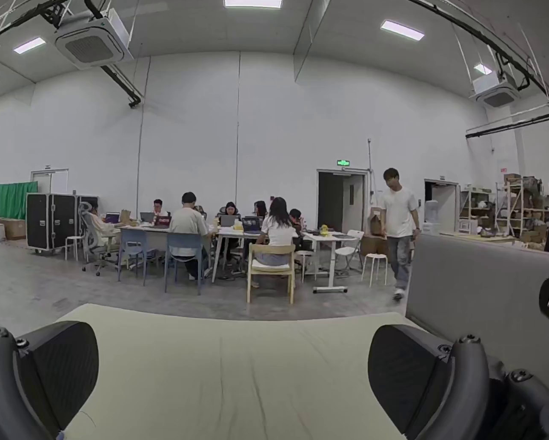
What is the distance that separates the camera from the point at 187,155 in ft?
18.689

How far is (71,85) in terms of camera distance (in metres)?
4.917

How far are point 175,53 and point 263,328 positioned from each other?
737.8 cm

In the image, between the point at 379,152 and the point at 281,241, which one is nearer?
the point at 281,241

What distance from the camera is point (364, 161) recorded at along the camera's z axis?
647.5cm

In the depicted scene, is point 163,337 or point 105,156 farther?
point 105,156

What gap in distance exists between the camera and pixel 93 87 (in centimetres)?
508.9

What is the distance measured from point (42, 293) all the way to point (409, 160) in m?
8.930

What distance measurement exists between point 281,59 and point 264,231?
18.287 ft

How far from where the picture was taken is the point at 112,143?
532.7 centimetres

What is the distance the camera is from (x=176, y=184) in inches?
223.73

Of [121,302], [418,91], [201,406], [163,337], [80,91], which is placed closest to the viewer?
[201,406]

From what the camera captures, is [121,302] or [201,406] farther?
[121,302]

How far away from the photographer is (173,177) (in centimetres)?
566.2

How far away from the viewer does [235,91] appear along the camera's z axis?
580.8 cm

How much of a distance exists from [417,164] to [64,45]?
890.7 cm

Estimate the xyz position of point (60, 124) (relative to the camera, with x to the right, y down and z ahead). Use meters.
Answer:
(-6.383, -2.908, 4.953)

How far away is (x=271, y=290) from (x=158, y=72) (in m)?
6.394

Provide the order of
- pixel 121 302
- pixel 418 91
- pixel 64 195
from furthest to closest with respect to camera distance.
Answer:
pixel 418 91 → pixel 64 195 → pixel 121 302

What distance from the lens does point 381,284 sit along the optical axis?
3.644m

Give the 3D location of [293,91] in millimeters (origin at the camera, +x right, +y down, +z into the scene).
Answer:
(625, -3483, 6058)

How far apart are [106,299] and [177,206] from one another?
373.8cm

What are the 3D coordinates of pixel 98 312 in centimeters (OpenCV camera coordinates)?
(-99.5, 56.0, 108.2)
